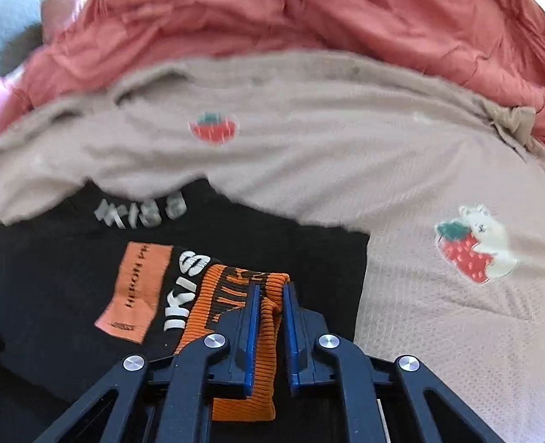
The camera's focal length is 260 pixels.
Q1. Estimate the camera's range to the black sweater near (57,281).
A1. ~6.4 inches

Q2. Quick one: depth of the spot at (480,137)?
A2. ~11.8 inches

Q3. Need the farther of the spot at (230,101) and the spot at (363,308) from the camera.
A3. the spot at (230,101)

Q4. Which is farther from the spot the photo was taken from, the spot at (434,260) or the spot at (483,133)?
A4. the spot at (483,133)

